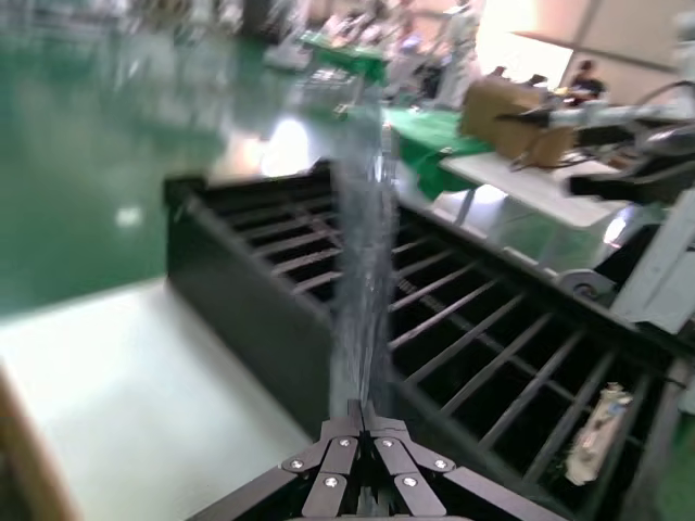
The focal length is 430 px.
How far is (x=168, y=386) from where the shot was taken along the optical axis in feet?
1.51

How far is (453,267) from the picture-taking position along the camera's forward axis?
59.3 centimetres

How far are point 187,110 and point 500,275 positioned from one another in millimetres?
3973

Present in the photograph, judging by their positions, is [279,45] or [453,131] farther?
[279,45]

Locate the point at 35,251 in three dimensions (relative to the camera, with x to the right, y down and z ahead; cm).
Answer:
(-131.1, -3.0, 178.6)

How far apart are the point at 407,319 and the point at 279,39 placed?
269.59 inches

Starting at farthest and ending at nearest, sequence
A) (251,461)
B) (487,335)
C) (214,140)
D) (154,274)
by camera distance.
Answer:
(214,140) → (154,274) → (487,335) → (251,461)

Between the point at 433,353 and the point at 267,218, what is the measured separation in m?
0.28

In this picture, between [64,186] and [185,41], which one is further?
[185,41]

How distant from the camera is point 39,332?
1.582 feet

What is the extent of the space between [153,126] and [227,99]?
1.37 meters

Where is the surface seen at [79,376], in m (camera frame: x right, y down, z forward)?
(-0.281, 0.125, 0.447)

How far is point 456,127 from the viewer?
2.21m

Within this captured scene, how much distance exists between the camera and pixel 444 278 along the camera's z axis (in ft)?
1.81

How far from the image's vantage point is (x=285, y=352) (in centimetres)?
44.0

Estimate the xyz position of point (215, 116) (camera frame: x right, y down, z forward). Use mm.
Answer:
(-1201, -1319, 3949)

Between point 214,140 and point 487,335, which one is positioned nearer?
point 487,335

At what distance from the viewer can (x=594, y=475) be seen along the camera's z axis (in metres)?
0.31

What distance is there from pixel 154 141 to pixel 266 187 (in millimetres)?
2892

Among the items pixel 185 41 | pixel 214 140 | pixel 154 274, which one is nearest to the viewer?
pixel 154 274

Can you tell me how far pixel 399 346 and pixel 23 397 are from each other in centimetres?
37.4

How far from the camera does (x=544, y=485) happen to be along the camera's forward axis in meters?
0.34

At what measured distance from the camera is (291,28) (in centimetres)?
620.0
